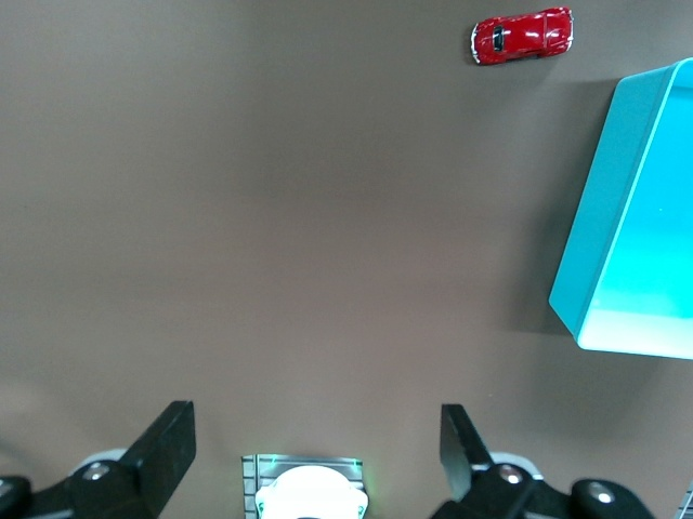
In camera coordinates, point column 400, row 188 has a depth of 53.2 centimetres.
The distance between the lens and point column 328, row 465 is 69.0 centimetres.
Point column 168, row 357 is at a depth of 61.3 centimetres.
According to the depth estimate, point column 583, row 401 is 65.3 centimetres from the camera.
